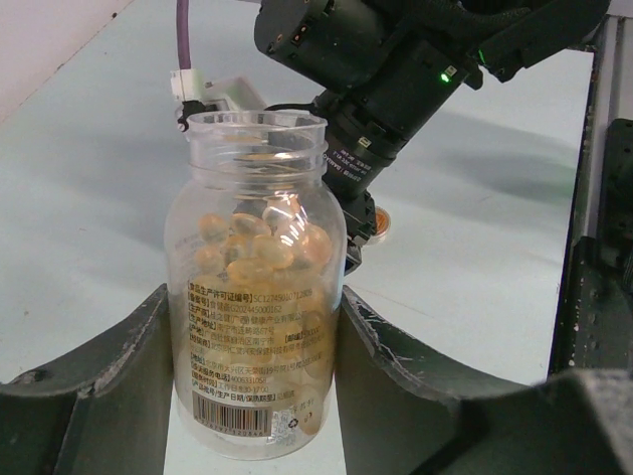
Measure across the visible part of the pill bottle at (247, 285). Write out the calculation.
Actual size ≈ 4.5 cm
Opposite edges: (169, 285), (341, 285)
Size in the image = 341 − 169 = 172 px
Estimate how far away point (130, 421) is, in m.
0.08
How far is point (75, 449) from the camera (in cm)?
6.0
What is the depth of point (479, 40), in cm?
21.1
